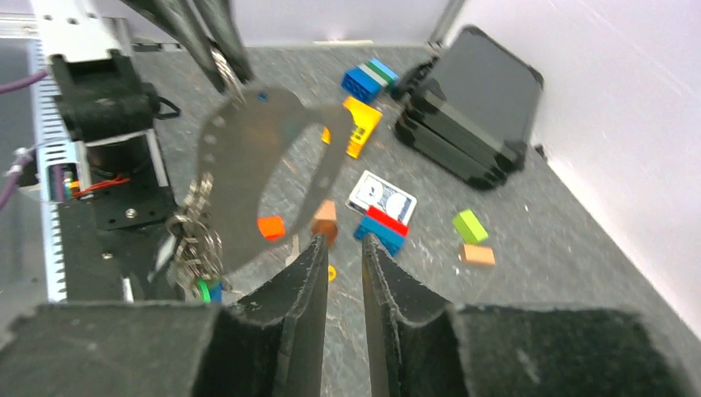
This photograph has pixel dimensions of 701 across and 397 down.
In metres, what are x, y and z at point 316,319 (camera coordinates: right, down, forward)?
(-0.010, 0.036, 0.108)

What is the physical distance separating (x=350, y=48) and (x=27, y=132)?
567 millimetres

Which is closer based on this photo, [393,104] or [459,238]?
[459,238]

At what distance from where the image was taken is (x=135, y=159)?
1.376 ft

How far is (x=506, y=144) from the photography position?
0.56m

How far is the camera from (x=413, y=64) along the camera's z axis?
80.1 centimetres

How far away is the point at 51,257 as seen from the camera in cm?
36.3

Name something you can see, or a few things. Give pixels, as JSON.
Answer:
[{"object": "keyring", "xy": [213, 145]}]

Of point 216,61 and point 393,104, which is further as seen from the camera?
point 393,104

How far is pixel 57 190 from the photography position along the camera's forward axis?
40.6 cm

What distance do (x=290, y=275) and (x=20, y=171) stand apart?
1.532 ft

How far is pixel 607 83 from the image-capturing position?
653mm

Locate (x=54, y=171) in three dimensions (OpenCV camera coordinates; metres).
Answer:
(-0.347, -0.033, 0.417)

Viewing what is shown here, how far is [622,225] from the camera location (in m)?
0.67

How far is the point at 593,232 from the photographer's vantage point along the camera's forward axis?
661 millimetres

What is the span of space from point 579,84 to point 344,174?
51.4 centimetres

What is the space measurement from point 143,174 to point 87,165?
0.06 metres

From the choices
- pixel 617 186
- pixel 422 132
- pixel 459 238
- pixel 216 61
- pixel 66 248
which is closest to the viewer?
pixel 216 61
